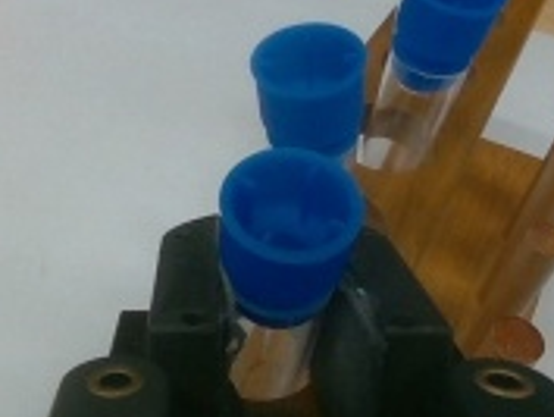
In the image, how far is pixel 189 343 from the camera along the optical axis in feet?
0.247

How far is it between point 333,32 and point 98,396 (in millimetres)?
49

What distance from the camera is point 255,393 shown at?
3.39 inches

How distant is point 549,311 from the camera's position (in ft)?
0.753

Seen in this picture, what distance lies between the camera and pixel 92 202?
9.68 inches

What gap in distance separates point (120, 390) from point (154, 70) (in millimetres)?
253

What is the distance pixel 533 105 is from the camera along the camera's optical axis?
30.8cm

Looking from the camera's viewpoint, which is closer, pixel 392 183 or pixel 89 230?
pixel 392 183

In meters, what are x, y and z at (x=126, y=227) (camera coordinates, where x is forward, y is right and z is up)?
(0.238, -0.054, -0.007)

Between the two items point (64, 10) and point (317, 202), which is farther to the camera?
point (64, 10)

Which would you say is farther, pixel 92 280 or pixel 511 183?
pixel 511 183

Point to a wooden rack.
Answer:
(461, 180)

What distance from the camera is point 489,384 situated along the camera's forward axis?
0.074m

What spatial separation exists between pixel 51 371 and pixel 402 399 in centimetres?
14.6

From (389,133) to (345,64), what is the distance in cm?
6.0

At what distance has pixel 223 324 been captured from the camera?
7.8cm

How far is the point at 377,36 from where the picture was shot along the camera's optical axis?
0.587ft

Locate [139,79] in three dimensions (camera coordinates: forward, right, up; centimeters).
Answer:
(30.0, -6.2, 5.7)
